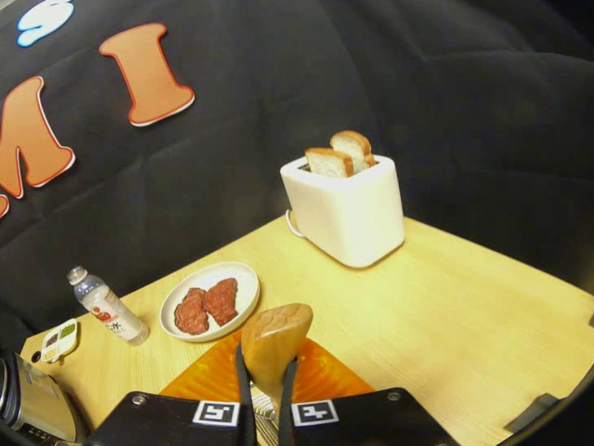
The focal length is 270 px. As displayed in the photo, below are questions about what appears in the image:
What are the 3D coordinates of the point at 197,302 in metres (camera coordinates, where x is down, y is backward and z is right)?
(0.163, -0.426, -0.174)

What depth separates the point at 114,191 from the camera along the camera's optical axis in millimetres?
487

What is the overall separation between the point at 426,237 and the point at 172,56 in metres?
0.672

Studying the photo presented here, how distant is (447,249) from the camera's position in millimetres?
356

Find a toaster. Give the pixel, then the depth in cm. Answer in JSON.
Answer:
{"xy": [346, 214], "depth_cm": 34.0}

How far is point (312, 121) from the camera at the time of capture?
0.657 m

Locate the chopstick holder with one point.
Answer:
(267, 426)

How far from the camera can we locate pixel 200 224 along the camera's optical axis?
24.35 inches

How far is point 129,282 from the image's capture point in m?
0.576

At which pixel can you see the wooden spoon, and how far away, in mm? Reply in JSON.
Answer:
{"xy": [275, 341], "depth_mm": 96}

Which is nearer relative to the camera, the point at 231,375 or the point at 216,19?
the point at 231,375

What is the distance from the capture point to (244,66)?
1.706ft

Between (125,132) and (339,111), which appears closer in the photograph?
(125,132)

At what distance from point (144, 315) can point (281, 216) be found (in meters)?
0.452

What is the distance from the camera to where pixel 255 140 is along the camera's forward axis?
609 millimetres

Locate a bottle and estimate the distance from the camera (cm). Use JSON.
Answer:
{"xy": [107, 308], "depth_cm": 32.5}

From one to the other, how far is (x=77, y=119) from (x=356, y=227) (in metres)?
0.615

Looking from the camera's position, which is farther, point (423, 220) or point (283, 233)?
point (423, 220)

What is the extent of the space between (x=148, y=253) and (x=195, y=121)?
38.2 centimetres

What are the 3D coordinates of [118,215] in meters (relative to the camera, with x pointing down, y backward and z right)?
(-0.017, -0.509, -0.413)

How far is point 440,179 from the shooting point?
2.059 ft
